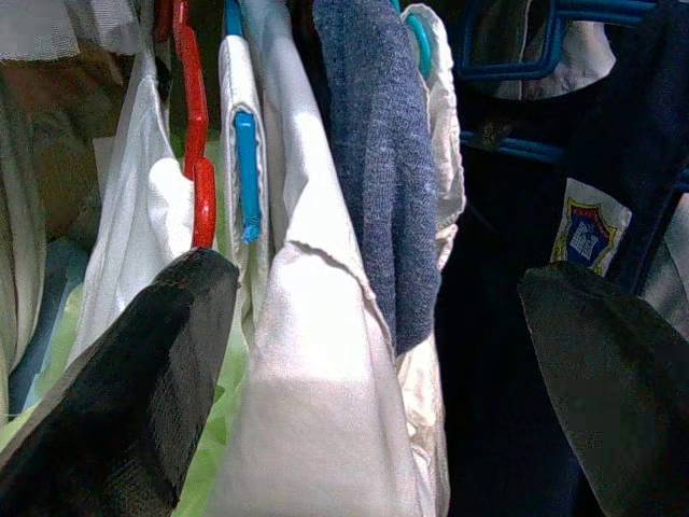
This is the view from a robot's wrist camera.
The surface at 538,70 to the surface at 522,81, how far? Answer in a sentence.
It's about 0.8 inches.
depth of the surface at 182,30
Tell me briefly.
About 6.9 inches.
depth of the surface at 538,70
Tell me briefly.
10.4 inches or so.
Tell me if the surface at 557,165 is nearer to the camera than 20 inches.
yes
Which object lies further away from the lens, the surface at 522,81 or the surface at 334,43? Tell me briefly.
The surface at 522,81, by depth.
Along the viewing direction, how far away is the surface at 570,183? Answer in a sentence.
The camera is 9.9 inches from the surface at 570,183.
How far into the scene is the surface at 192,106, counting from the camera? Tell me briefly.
5.9 inches.
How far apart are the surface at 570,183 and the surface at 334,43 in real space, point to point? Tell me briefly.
Straight line: 6.7 inches.
